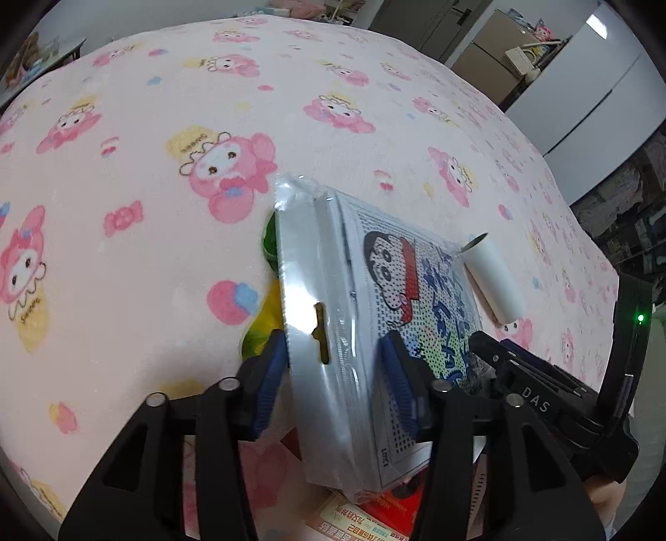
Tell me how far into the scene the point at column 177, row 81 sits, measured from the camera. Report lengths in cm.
roughly 18.8 centimeters
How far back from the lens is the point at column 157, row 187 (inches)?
roughly 5.7 inches
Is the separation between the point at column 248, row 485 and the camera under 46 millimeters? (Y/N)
N
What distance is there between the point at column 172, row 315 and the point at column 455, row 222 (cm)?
roughly 27.5 centimeters
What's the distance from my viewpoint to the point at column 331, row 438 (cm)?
roughly 9.1 centimeters
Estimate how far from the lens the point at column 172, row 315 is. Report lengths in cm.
roughly 12.4 centimeters
